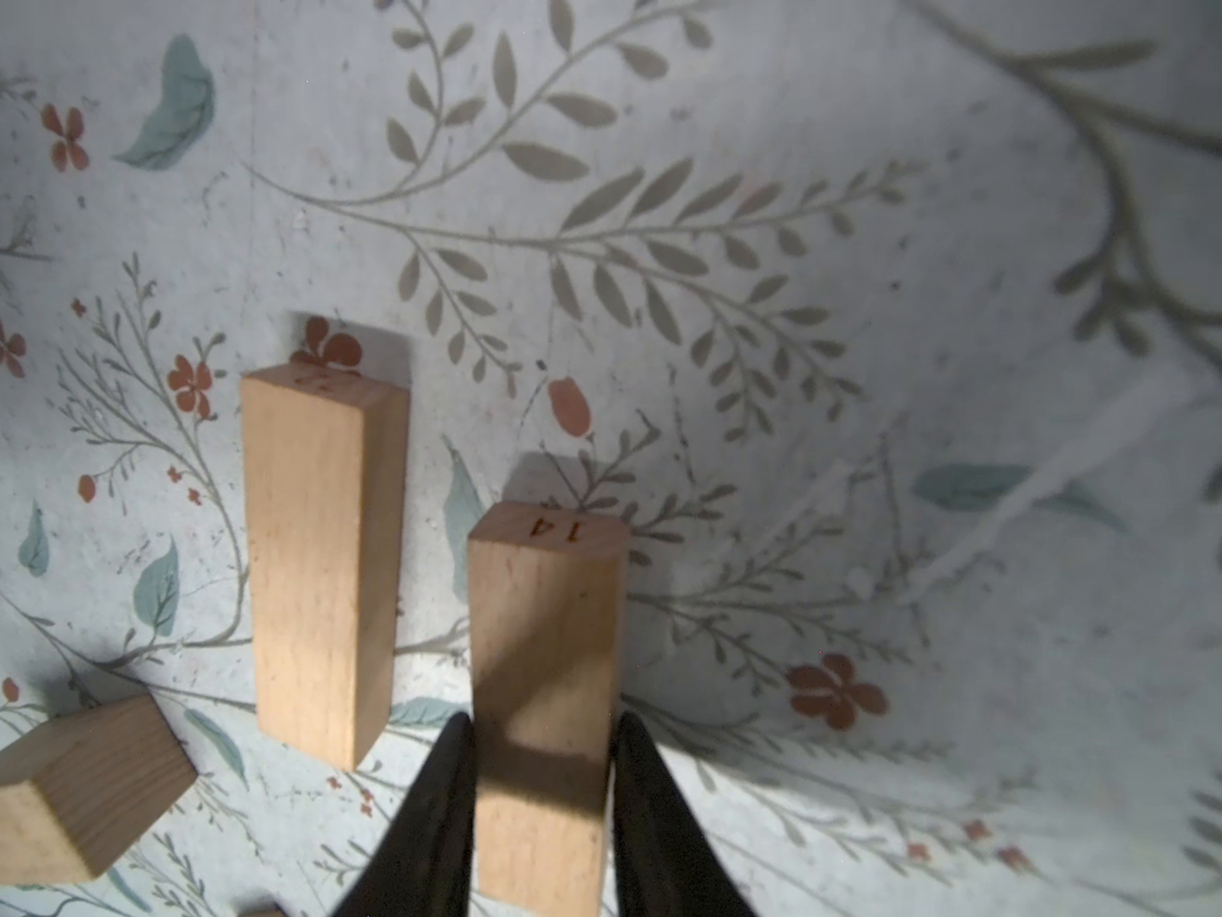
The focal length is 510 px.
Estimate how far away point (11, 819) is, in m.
0.13
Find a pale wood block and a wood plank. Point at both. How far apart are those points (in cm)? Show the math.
Pale wood block: pixel (325, 422), depth ≈ 8.3 cm
Wood plank: pixel (544, 558), depth ≈ 7.7 cm
Gap in the image plane ≈ 4.0 cm
Depth gap = 8.3 − 7.7 = 0.6 cm
Distance = √(gap in the image plane² + depth gap²) = √(4.0² + 0.6²) = 4.0 cm
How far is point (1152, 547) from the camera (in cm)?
6.7
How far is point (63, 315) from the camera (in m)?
0.12
